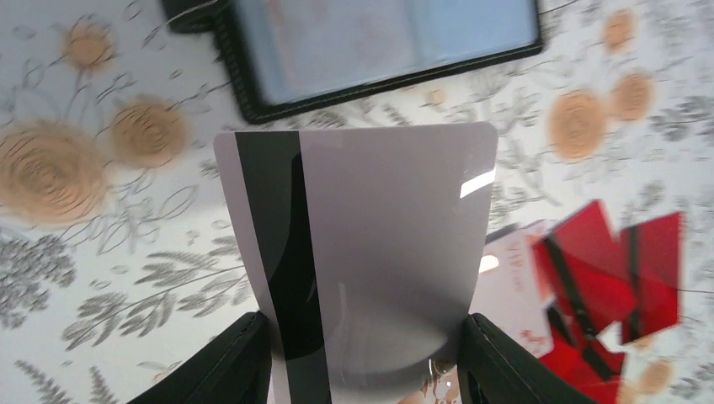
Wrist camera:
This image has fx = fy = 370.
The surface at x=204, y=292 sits 0.17 meters from the camera.
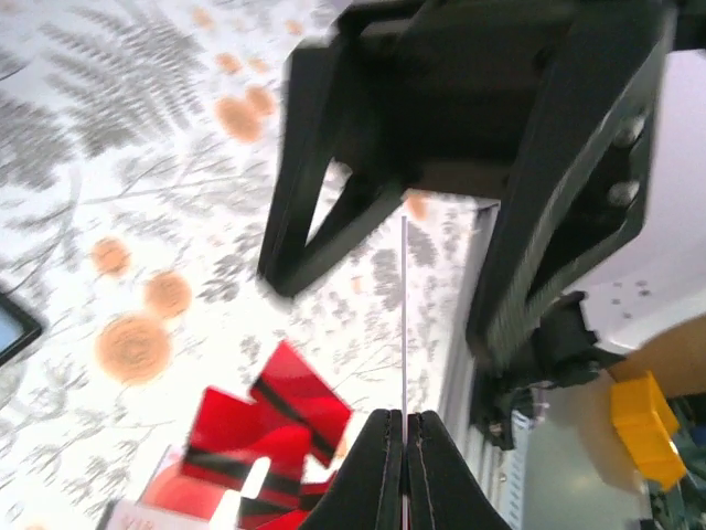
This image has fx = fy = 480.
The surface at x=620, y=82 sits 0.10 meters from the camera.
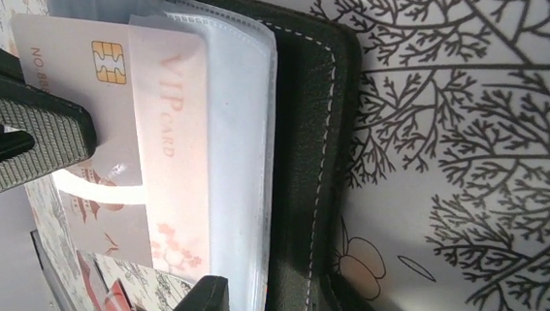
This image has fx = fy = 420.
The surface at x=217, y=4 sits 0.09 meters from the camera.
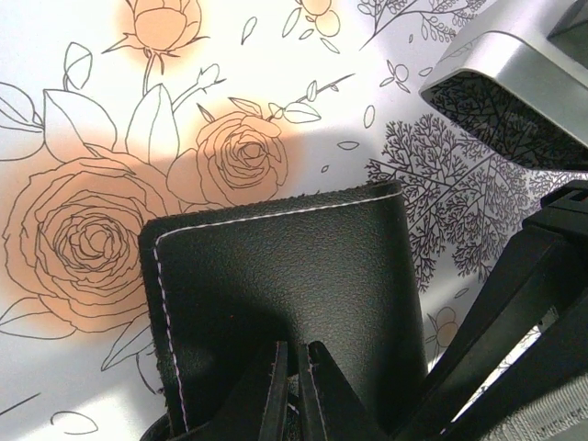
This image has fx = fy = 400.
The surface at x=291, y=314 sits 0.10 meters from the camera.
